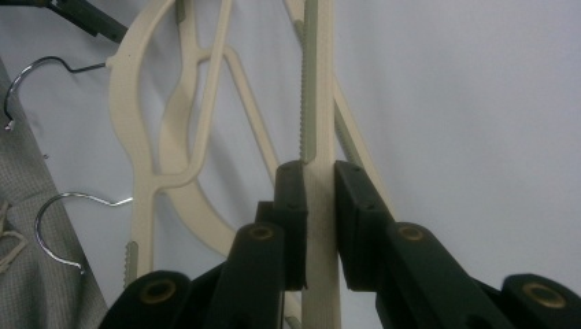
> How far is the surface at [281, 199] from me, looking through this camera? Report lengths in inches. Format: JSON
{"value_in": 3.1}
> Not the pixel distance, the real one: how far is the surface at [43, 36] from the surface at [281, 199]? Report lengths in inches. Format: JSON
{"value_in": 8.9}
> what is distance of the surface at [245, 56] to the camera
Report lengths in inches. Format: JSON
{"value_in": 8.0}
> How far from the surface at [410, 126] is the surface at [551, 252]? Report lengths in inches. Format: JSON
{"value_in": 4.9}
> What's the as-the-crow-flies distance from the surface at [245, 56] to the surface at [506, 81]? Report lengths in inches. Format: JSON
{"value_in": 7.2}
> How far does the camera sit from the surface at [506, 81]? Report lengths in inches. Format: JSON
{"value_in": 8.2}
> I'd like the distance from the camera to the surface at [410, 126]. Report lengths in inches. Format: JSON
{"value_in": 8.0}
